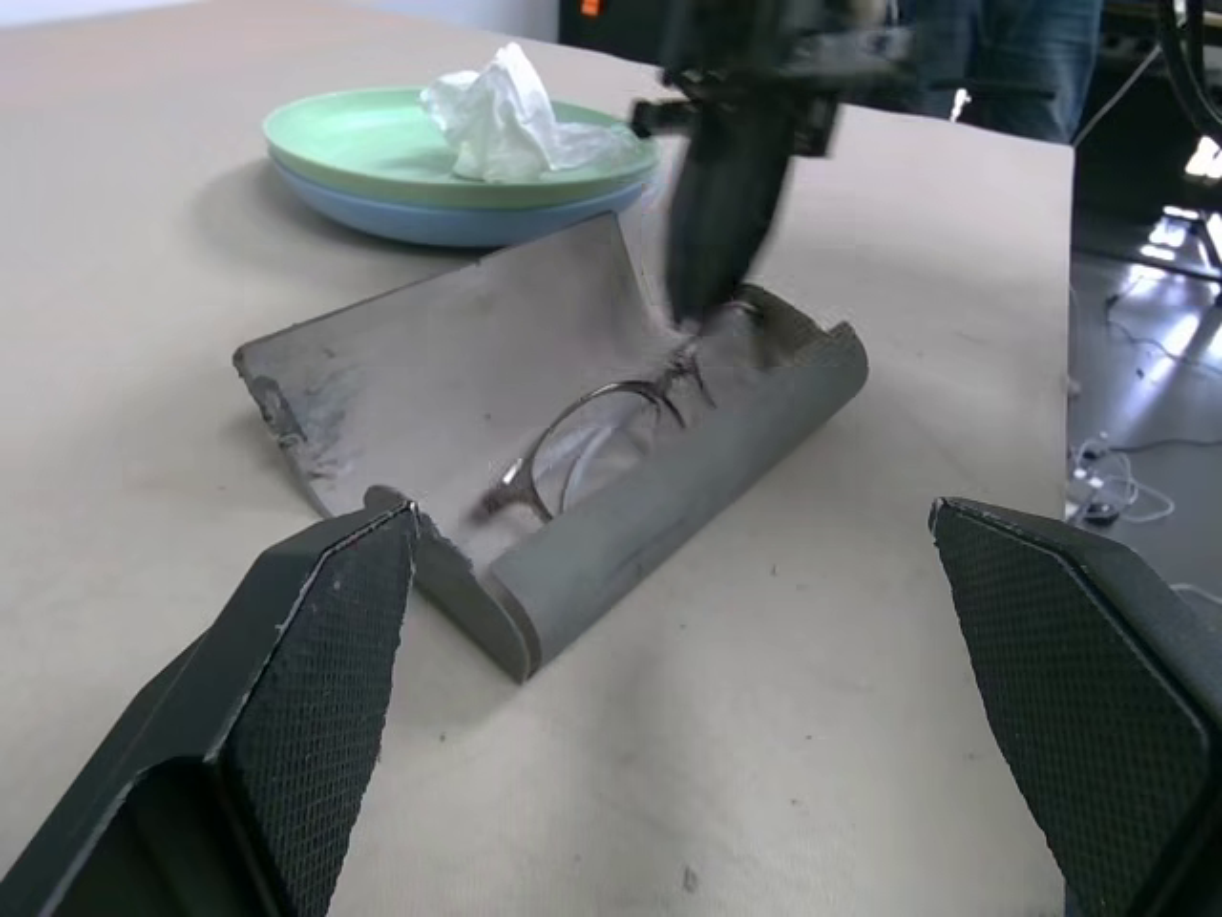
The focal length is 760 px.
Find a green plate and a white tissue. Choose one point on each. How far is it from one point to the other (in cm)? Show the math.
Green plate: at (367, 142), depth ≈ 39.6 cm
White tissue: at (493, 115), depth ≈ 34.2 cm
Difference across the image ≈ 7.6 cm
Depth difference = 39.6 - 34.2 = 5.4 cm
Total distance = sqrt(difference across the image^2 + depth difference^2) = sqrt(7.6^2 + 5.4^2) = 9.3 cm
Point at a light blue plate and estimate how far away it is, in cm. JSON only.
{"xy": [451, 228], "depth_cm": 31.3}
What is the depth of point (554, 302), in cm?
26.1
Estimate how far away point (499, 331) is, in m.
0.245
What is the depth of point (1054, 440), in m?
0.253
